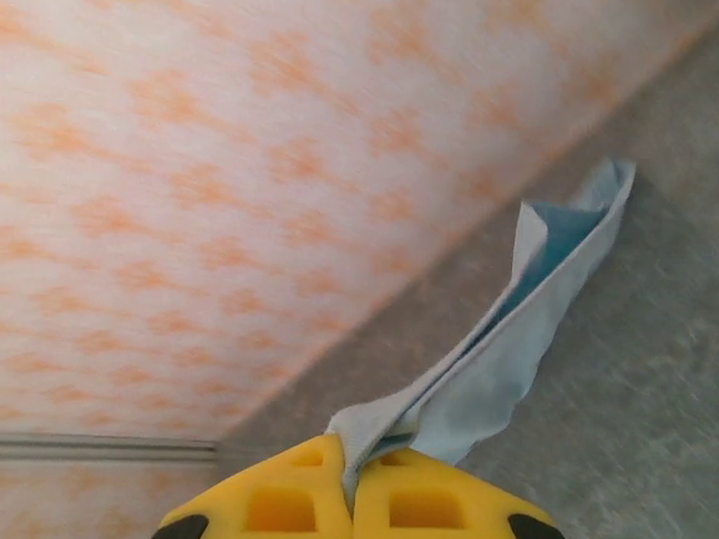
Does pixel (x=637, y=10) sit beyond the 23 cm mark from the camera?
Yes
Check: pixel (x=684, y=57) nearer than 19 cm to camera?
No
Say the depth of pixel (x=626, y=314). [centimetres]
41.0 cm
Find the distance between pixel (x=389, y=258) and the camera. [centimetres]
59.4 cm
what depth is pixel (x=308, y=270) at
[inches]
22.8 in
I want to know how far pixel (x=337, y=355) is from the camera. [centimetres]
68.8 cm
